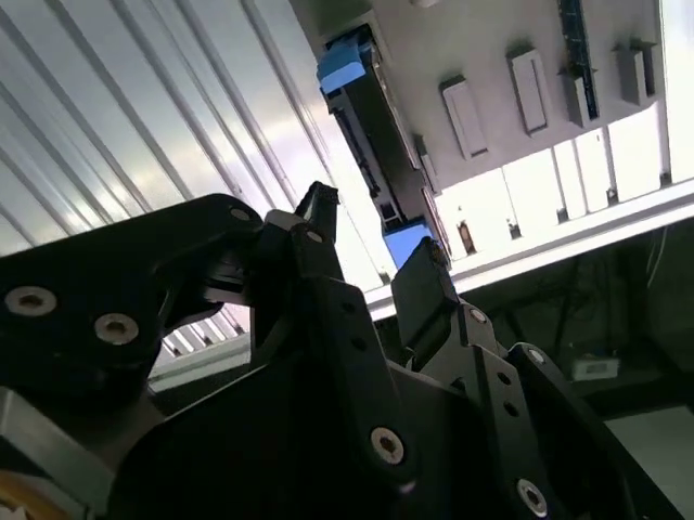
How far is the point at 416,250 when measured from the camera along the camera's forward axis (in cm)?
15.4

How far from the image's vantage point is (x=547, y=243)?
372mm

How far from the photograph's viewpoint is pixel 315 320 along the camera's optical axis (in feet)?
0.288

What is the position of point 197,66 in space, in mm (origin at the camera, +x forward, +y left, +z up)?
(305, 105, 136)

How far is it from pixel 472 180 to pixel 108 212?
1.011 ft

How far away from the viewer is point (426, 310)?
0.433ft

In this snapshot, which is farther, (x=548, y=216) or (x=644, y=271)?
(x=644, y=271)

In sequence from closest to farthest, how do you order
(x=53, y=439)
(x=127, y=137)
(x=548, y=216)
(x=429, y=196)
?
1. (x=53, y=439)
2. (x=429, y=196)
3. (x=127, y=137)
4. (x=548, y=216)

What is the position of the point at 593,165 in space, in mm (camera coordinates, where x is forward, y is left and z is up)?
(333, -194, 72)

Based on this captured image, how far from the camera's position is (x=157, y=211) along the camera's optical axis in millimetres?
96

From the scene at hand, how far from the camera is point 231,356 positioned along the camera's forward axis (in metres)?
0.454

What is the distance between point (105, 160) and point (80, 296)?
0.324 meters

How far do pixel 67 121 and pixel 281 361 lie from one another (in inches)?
13.47

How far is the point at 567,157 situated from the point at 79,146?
38.4 centimetres

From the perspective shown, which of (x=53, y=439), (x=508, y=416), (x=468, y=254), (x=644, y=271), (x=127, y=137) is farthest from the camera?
(x=644, y=271)

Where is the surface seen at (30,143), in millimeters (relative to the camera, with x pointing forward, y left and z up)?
(338, 251, 90)

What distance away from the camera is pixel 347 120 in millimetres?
168

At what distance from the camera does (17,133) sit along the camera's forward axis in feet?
1.097

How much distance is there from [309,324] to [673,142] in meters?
0.359

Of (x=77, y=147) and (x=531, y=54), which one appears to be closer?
(x=531, y=54)

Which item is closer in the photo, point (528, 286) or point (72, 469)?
point (72, 469)

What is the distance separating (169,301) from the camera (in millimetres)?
90

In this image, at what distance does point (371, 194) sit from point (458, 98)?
15.2cm
